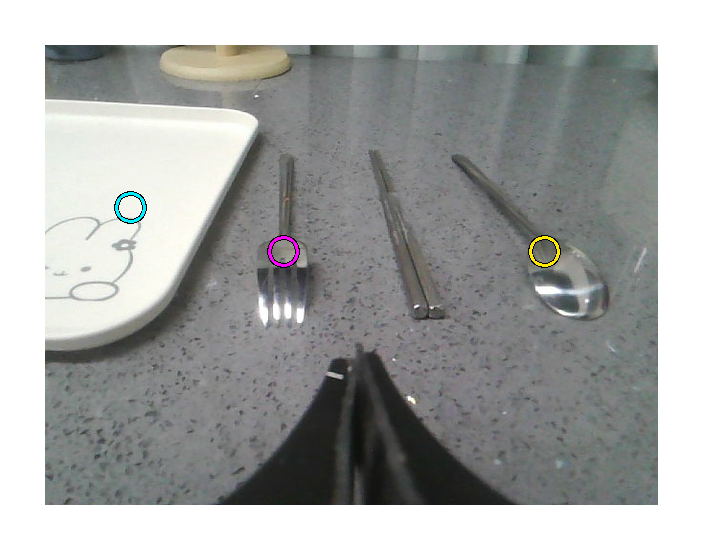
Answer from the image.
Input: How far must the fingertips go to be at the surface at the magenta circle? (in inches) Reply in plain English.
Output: The gap from the gripper tips to the surface at the magenta circle is around 4.8 inches.
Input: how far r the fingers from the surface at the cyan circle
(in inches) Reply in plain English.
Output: Right now, the surface at the cyan circle is 8.5 inches from the gripper tips.
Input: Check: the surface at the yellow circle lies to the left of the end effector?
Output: no
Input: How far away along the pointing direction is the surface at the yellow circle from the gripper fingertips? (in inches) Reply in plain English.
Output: Looking down the gripper's axis, the fingertips are behind the surface at the yellow circle by 5.7 inches.
